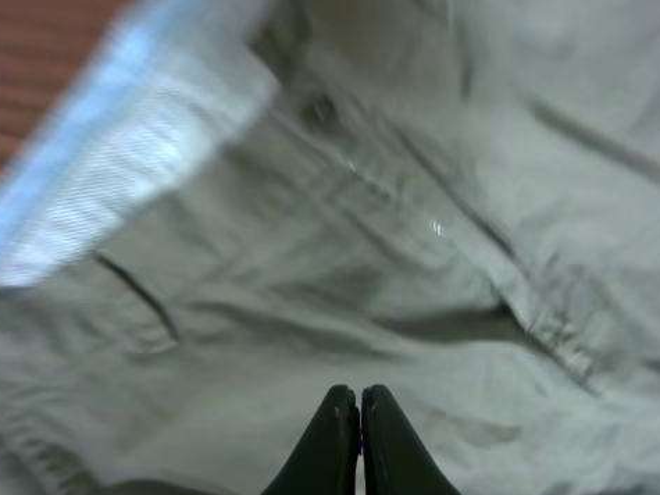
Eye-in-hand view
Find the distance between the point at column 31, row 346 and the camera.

19.6cm

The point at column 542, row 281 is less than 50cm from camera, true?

yes

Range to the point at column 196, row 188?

19.4cm

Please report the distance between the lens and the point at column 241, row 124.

19.1cm

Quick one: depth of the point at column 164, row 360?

20.3cm

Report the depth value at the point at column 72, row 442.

20.6cm

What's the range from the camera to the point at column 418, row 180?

20.3cm

